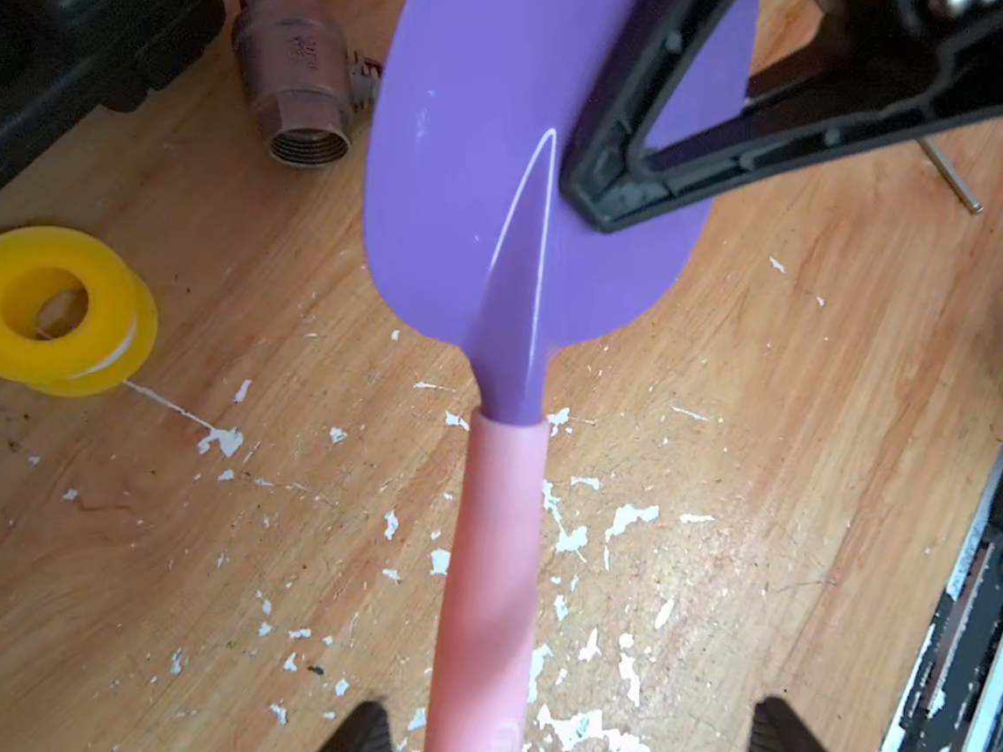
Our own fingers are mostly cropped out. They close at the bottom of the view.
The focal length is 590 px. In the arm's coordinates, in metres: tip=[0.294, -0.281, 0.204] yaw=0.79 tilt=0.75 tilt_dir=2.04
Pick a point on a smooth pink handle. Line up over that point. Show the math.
Smooth pink handle: pixel (489, 607)
Where the gripper would land: (526, 687)
Error right in the image ≈ -0.009 m
Error up in the image ≈ 0.016 m
Image right, in the arm's axes = (cos(yaw), sin(yaw)) = (cos(0.79), sin(0.79)) = (0.704, 0.710)
Image up, in the arm's axes = (-sin(yaw), cos(yaw)) = (-0.710, 0.704)
Move = error right * image right + error up * image up = -0.009 * (0.704, 0.710) + 0.016 * (-0.710, 0.704) = (-0.018, 0.005) m
New position = tip + move = (0.294, -0.281) + (-0.018, 0.005) = (0.276, -0.276) m
Distance to move = sqrt((-0.018)^2 + 0.005^2) = 0.019 m
Lined up already (within 0.02 m)? 0.019 < 0.02, so yes
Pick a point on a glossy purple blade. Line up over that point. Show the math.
Glossy purple blade: pixel (495, 271)
Where the gripper would land: (526, 687)
Error right in the image ≈ -0.013 m
Error up in the image ≈ 0.076 m
Image right, in the arm's axes = (cos(yaw), sin(yaw)) = (cos(0.79), sin(0.79)) = (0.704, 0.710)
Image up, in the arm's axes = (-sin(yaw), cos(yaw)) = (-0.710, 0.704)
Move = error right * image right + error up * image up = -0.013 * (0.704, 0.710) + 0.076 * (-0.710, 0.704) = (-0.063, 0.044) m
New position = tip + move = (0.294, -0.281) + (-0.063, 0.044) = (0.231, -0.237) m
Distance to move = sqrt((-0.063)^2 + 0.044^2) = 0.077 m
Lined up already (within 0.02 m)? 0.077 >= 0.02, so no
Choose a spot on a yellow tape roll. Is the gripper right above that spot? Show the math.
Yellow tape roll: pixel (34, 264)
Where the gripper would land: (526, 687)
Error right in the image ≈ -0.163 m
Error up in the image ≈ 0.124 m
Image right, in the arm's axes = (cos(yaw), sin(yaw)) = (cos(0.79), sin(0.79)) = (0.704, 0.710)
Image up, in the arm's axes = (-sin(yaw), cos(yaw)) = (-0.710, 0.704)
Move = error right * image right + error up * image up = -0.163 * (0.704, 0.710) + 0.124 * (-0.710, 0.704) = (-0.203, -0.028) m
New position = tip + move = (0.294, -0.281) + (-0.203, -0.028) = (0.091, -0.309) m
Distance to move = sqrt((-0.203)^2 + (-0.028)^2) = 0.205 m
Lined up (within 0.02 m)? 0.205 >= 0.02, so no
